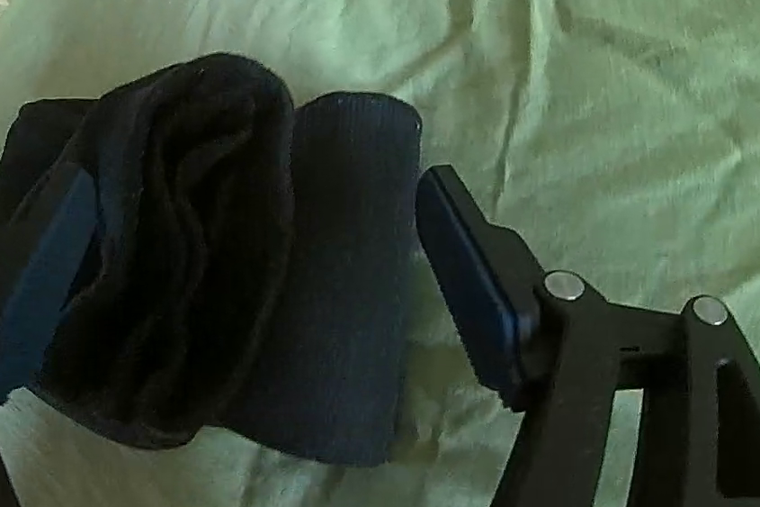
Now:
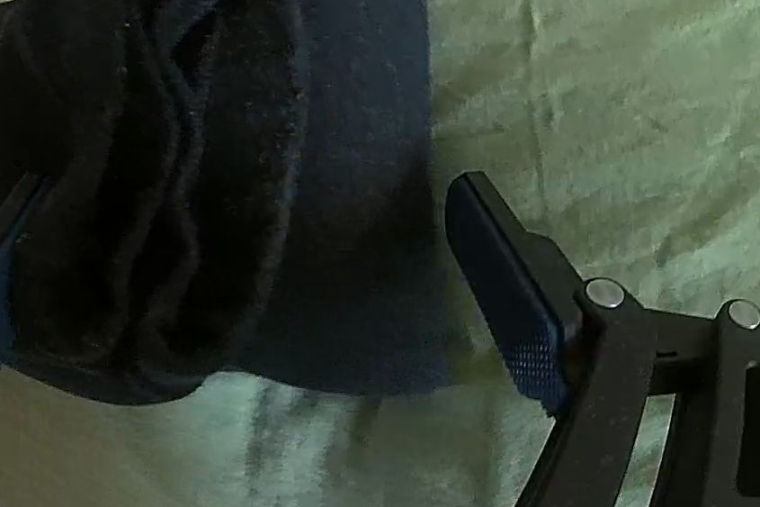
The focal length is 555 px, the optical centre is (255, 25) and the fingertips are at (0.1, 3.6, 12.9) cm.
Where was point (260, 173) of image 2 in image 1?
[247, 292]
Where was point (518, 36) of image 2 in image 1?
[490, 185]
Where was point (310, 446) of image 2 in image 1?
[291, 493]
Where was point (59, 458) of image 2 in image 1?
[87, 482]
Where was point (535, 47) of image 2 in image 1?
[501, 198]
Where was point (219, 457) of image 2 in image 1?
[219, 494]
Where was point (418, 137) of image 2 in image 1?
[390, 268]
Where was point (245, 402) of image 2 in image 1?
[245, 453]
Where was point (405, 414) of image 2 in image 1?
[358, 480]
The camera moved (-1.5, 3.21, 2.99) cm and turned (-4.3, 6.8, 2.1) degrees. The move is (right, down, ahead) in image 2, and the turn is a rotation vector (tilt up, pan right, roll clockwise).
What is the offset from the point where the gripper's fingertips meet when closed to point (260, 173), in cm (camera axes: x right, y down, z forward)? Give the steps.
Match in image 1: (247, 292)
Lens distortion: too large to triangulate
Estimated depth ≈ 11.1 cm
Right of the camera = (x − centre x) × depth / focal length = (260 − 255) × 11.1 / 555 = 0.1 cm
Down from the camera = (y − centre y) × depth / focal length = (173 − 25) × 11.1 / 555 = 3.0 cm
Offset = (right, down, depth) − fingertips = (0.1, 3.0, 11.1) − (0.1, 3.6, 12.9) = (0.0, -0.6, -1.8) cm
Between the fingers? maybe
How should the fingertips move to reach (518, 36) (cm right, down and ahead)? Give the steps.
Match in image 1: (490, 185)
Lens distortion: large, but it mostly cancels out here
Corrected for the turn = (490, 185) rotated by (4.3, -6.8, -2.1) degrees = (417, 128)
Shift in x = 417 − 518 = -101 px
Pixels from centre = 417 − 255 = 162 px
Depth = (focal length × move right − pixels from centre × move ahead) / shift = (555 × (-1.5) − 162 × 2.99) / (-101) = (-832.5 − 484.38) / (-101) = -1316.88 / (-101) = 13.0 cm
Right of the camera ≈ 6.7 cm
Down from the camera ≈ 0.3 cm
Offset = (right, down, depth) − fingertips = (6.7, 0.3, 13.0) − (0.1, 3.6, 12.9) = (6.6, -3.3, 0.1) cm
Between the fingers? no
